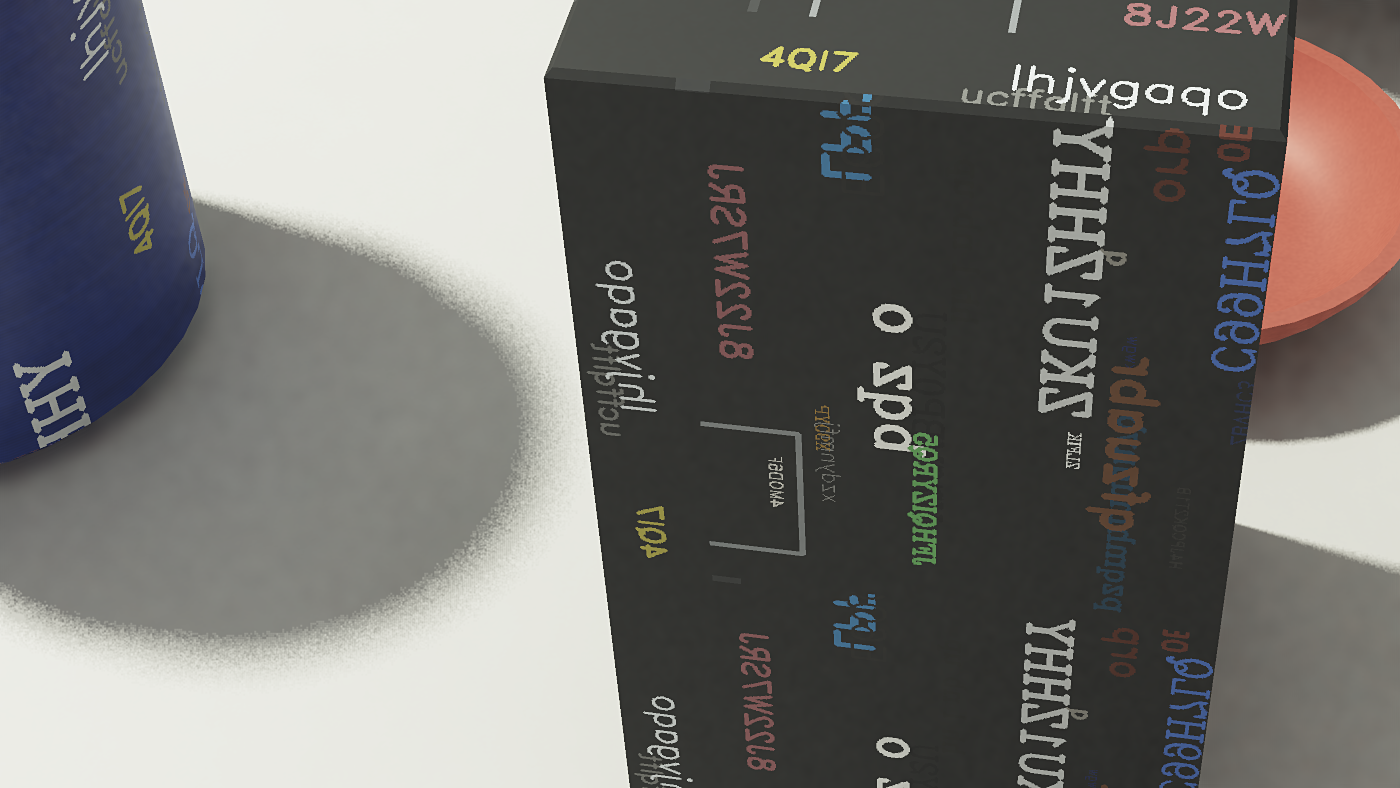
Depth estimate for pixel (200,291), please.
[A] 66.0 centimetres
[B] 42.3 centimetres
B
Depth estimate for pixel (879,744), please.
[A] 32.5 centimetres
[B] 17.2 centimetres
A
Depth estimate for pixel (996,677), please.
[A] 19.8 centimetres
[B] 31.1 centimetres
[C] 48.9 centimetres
B
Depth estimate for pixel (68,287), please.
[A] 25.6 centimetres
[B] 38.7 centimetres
B
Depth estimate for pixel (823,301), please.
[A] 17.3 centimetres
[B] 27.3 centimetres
B
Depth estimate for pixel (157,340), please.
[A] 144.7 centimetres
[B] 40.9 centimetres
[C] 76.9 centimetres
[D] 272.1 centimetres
B
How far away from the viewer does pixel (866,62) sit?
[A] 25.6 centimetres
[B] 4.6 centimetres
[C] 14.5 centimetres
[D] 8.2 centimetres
A
